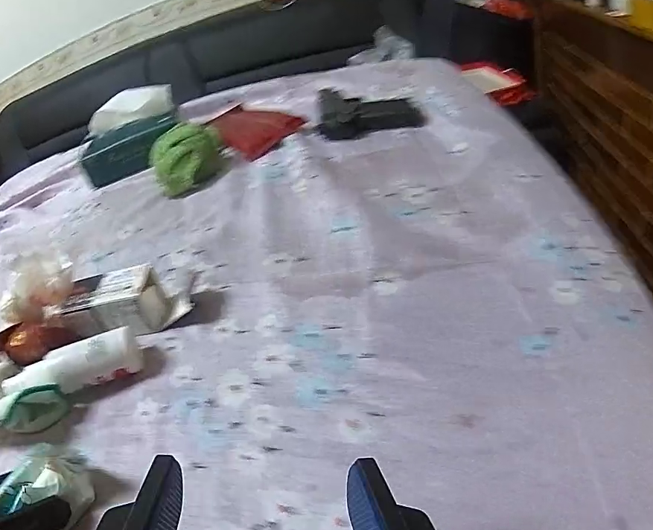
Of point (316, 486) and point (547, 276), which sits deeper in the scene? point (547, 276)
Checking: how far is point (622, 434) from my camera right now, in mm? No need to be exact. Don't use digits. one hundred seventy-two millimetres
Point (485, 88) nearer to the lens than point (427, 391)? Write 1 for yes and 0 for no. 0
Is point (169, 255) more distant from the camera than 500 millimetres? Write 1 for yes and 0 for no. 0
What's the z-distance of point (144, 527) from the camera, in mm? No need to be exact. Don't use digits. seventy-three millimetres
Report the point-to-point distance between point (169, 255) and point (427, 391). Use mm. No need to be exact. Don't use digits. two hundred forty-six millimetres
